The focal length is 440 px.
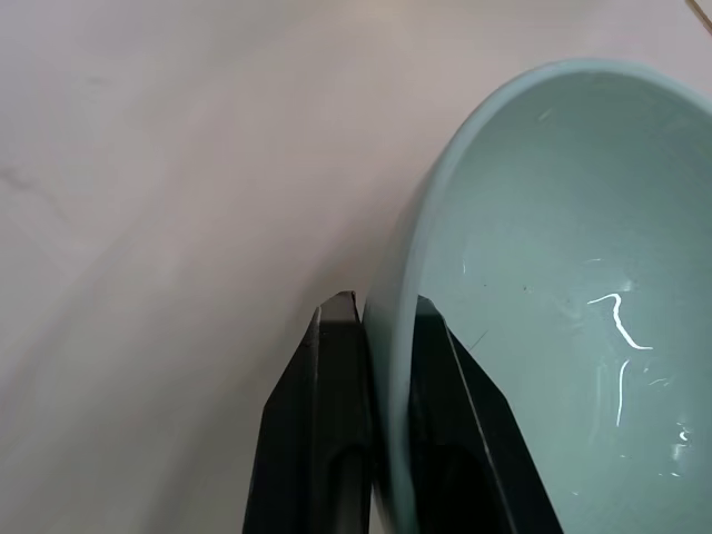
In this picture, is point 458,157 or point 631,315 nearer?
point 458,157

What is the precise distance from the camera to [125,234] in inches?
6.34

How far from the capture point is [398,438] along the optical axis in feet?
0.204

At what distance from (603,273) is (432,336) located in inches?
3.73

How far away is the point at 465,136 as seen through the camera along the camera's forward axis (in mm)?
69

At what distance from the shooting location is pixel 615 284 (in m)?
0.138

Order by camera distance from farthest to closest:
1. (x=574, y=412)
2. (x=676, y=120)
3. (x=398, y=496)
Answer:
(x=574, y=412) → (x=676, y=120) → (x=398, y=496)

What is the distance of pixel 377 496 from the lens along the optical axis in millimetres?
67

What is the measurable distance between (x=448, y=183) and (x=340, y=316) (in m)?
0.028

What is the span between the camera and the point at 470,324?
12.4 cm

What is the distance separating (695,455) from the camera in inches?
5.21

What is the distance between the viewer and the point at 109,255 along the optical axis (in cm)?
15.7

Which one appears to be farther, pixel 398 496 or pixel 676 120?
pixel 676 120

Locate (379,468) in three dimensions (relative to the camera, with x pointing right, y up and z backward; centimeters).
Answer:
(0.4, -3.0, -6.4)

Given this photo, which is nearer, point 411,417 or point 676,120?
point 411,417

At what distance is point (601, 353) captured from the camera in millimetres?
138

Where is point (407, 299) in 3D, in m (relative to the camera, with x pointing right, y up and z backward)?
(0.008, -0.005, -0.065)

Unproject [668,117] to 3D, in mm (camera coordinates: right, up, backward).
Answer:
(70, 33, -96)

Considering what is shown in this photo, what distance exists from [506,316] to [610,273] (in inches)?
1.56

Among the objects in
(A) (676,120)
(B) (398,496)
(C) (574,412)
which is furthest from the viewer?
(C) (574,412)

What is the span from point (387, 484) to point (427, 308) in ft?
0.093

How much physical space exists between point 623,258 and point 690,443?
6.0cm
